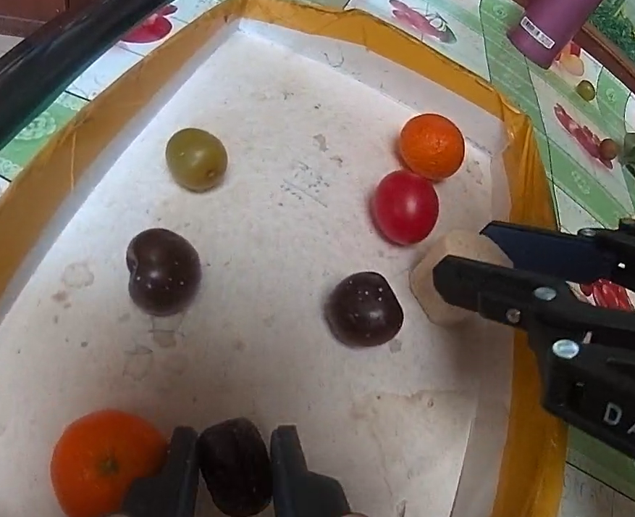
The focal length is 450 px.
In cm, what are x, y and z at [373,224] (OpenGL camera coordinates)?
(2.6, 1.6, -20.3)

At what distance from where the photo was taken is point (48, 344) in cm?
12.4

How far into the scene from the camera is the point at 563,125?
0.375 meters

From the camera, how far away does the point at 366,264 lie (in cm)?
19.0

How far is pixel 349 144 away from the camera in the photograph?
226 mm

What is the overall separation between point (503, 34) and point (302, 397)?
503 millimetres

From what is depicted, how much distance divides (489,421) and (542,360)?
63 millimetres

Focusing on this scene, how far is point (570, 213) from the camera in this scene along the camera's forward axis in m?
0.291

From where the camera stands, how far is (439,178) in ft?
0.737

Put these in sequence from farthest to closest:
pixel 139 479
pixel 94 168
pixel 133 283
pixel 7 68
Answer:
pixel 7 68, pixel 94 168, pixel 133 283, pixel 139 479

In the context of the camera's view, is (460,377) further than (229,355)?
Yes

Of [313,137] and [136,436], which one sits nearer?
[136,436]

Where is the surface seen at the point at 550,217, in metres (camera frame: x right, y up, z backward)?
(0.112, 0.023, -0.191)

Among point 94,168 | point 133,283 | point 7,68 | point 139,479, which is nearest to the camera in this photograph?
point 139,479

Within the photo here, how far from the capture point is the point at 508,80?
370mm

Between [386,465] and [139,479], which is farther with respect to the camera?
[386,465]

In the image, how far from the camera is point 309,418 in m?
0.146

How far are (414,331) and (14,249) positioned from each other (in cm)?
15.4

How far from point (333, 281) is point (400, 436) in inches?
2.59

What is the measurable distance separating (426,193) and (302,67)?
0.384 feet

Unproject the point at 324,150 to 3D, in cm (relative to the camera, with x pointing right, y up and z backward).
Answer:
(0.4, 5.3, -21.6)

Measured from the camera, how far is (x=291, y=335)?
0.525 feet

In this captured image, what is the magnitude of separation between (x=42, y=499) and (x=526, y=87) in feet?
1.551
